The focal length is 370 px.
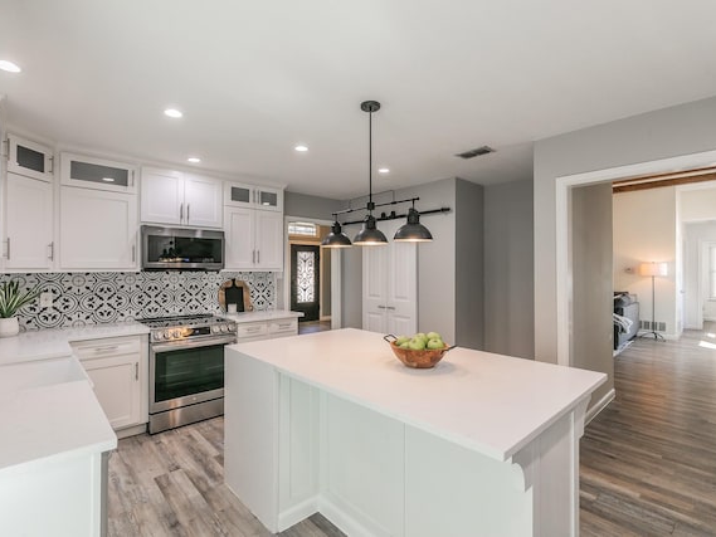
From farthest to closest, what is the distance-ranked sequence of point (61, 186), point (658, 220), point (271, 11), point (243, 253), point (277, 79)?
point (658, 220) → point (243, 253) → point (61, 186) → point (277, 79) → point (271, 11)

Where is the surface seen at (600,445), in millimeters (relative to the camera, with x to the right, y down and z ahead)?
(1973, 1445, 3052)

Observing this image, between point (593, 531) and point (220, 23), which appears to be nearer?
point (220, 23)

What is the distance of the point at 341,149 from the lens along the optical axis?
3177 mm

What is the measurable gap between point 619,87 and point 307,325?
279 inches

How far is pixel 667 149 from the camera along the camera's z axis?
2458 millimetres

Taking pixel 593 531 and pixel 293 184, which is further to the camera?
pixel 293 184

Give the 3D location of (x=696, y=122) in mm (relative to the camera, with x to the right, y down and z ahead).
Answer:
(2115, -913, 2360)

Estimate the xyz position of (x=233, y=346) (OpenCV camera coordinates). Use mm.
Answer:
(-832, 520, 2440)

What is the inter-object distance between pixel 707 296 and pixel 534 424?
37.8 feet

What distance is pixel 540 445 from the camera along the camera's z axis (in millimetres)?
1379

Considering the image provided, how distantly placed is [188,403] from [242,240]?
1731 millimetres

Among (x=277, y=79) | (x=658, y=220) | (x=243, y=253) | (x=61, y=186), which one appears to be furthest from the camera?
(x=658, y=220)

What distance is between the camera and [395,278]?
4704 mm

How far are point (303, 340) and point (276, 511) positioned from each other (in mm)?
1018

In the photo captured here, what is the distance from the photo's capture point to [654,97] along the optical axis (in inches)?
91.0

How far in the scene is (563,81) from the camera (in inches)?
82.7

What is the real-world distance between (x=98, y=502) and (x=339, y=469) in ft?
4.17

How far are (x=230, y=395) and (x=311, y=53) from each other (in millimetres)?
2064

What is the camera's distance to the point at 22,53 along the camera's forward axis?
5.78 ft

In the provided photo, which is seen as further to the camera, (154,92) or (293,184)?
(293,184)

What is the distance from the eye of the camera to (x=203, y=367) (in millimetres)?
3505

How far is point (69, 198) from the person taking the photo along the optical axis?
3039mm
